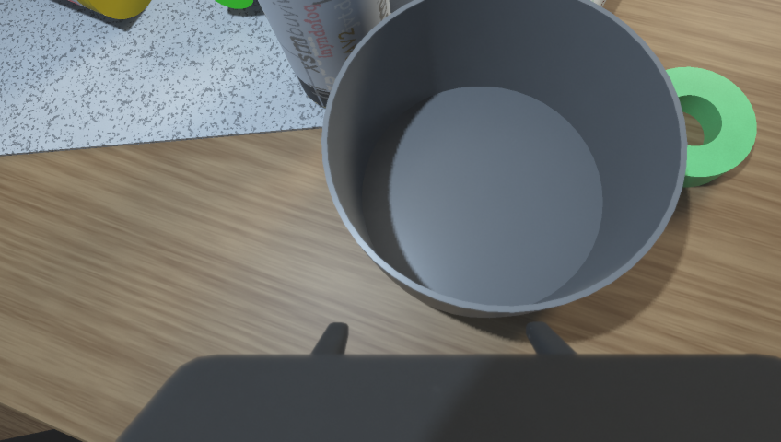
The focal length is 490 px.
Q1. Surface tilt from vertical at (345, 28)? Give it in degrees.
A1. approx. 0°

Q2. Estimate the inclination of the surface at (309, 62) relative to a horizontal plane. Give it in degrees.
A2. approx. 90°

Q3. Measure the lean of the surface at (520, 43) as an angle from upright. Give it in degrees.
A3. approx. 2°

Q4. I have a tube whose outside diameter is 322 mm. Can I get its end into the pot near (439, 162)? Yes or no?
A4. no

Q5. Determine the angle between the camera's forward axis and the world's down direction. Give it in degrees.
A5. approx. 15°

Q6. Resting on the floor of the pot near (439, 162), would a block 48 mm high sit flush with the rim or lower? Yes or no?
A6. yes

